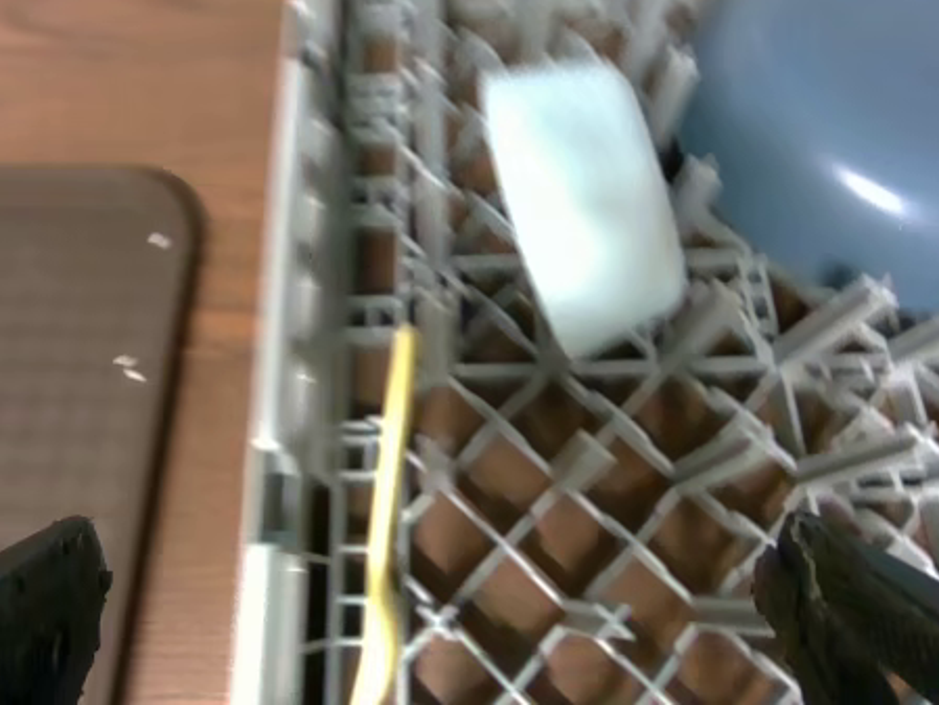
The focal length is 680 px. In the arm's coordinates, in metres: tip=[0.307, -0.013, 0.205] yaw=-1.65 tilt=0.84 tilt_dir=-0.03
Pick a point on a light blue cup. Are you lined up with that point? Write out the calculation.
Light blue cup: pixel (894, 116)
Spot straight below the gripper: (452, 607)
Offset right in the picture ≈ 0.169 m
Offset up in the picture ≈ 0.168 m
Picture right, in the arm's axes = (cos(yaw), sin(yaw)) = (cos(-1.65), sin(-1.65)) = (-0.079, -0.997)
Picture up, in the arm's axes = (-sin(yaw), cos(yaw)) = (0.997, -0.079)
Move = offset right × picture right + offset up × picture up = 0.169 × (-0.079, -0.997) + 0.168 × (0.997, -0.079) = (0.154, -0.182) m
New position = tip + move = (0.307, -0.013) + (0.154, -0.182) = (0.461, -0.195) m
Distance to move = √(0.154² + (-0.182)²) = 0.238 m
Lined up (within 0.02 m)? 0.238 ≥ 0.02, so no
